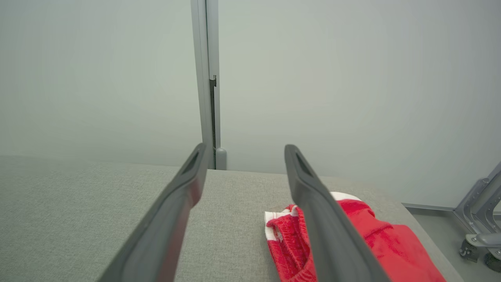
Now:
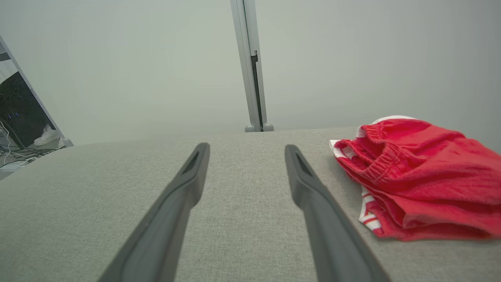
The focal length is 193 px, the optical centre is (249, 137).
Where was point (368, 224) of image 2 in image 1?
out of view
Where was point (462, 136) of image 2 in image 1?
[390, 226]
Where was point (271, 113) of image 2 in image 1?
[226, 139]
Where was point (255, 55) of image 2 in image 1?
[214, 79]
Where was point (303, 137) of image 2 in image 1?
[245, 189]
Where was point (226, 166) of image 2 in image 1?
hidden
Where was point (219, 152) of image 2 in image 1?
[147, 200]
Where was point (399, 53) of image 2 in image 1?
[352, 101]
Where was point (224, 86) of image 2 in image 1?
[177, 105]
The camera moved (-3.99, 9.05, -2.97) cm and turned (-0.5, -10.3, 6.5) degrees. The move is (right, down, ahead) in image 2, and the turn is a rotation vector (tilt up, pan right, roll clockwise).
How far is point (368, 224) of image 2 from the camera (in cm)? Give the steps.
In image 1: out of view, so can't triangulate
Depth ≈ 19.6 cm
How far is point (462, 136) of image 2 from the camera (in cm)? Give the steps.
In image 1: (390, 226)
Lens distortion: too large to triangulate
Depth ≈ 23.4 cm
